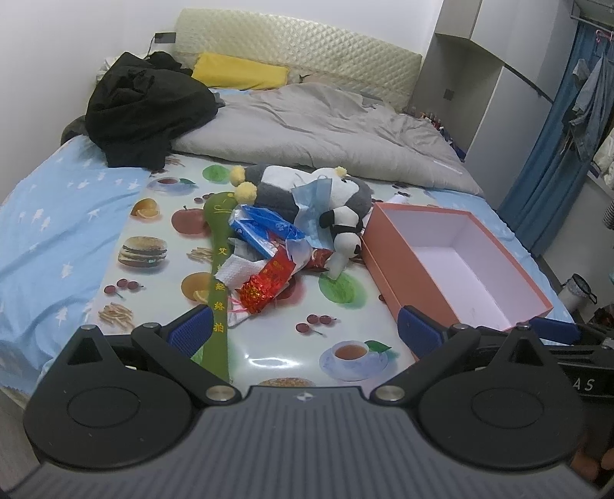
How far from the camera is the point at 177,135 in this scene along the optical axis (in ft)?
2.451

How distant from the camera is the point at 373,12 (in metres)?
1.594

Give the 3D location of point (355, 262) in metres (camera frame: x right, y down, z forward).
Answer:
(0.101, 0.043, 0.597)

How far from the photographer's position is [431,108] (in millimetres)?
2074

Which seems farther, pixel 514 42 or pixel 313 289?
pixel 514 42

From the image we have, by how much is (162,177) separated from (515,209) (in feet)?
9.066

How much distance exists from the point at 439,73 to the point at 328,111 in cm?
142.7

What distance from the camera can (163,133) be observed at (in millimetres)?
700

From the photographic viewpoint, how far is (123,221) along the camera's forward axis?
0.517 metres

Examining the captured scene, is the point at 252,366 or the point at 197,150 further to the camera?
the point at 197,150

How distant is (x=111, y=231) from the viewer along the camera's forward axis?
0.485 meters

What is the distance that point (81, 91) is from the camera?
1336mm

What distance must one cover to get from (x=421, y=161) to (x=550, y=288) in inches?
26.29

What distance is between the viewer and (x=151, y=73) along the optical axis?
2.220 ft

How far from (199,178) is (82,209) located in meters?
0.313

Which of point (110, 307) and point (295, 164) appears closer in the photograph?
point (110, 307)

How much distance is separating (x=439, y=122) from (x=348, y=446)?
243.9cm

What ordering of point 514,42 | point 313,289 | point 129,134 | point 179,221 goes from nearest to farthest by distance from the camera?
point 313,289, point 179,221, point 129,134, point 514,42

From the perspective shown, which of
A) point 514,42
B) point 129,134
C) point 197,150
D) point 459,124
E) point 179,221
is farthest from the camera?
point 459,124

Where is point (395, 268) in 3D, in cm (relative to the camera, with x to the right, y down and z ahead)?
(15.9, 4.7, 49.9)

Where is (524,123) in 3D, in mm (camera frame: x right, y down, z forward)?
(1798, -982, 1723)

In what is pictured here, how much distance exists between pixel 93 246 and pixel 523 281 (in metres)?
0.894

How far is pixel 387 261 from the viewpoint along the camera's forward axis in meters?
0.523
